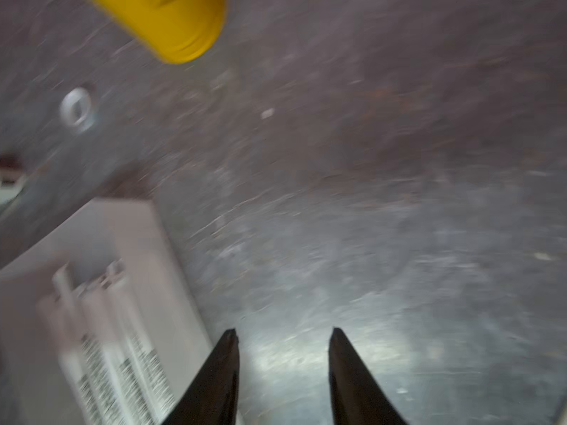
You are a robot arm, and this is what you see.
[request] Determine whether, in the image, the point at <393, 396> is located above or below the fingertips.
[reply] below
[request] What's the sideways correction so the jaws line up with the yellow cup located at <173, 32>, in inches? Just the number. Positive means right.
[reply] -4.0
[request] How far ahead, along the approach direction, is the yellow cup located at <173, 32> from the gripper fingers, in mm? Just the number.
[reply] 198
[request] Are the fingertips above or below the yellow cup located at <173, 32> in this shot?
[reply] below
